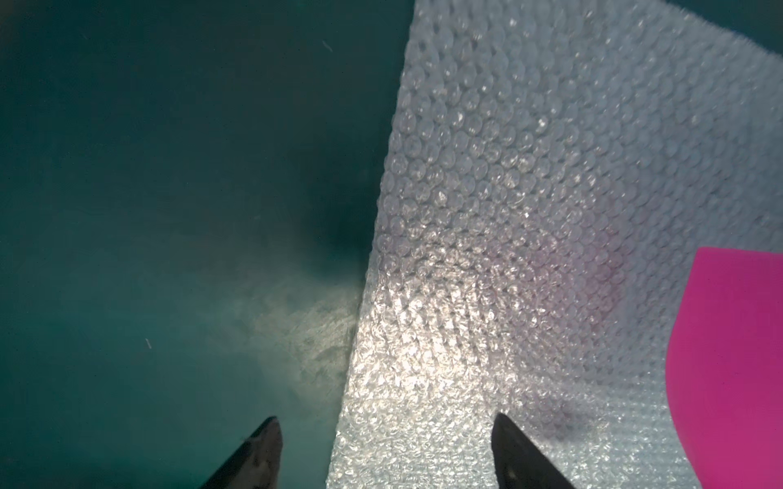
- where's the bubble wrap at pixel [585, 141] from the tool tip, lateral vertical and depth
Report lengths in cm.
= right 10.3, then up 7.2, then forward 8.9
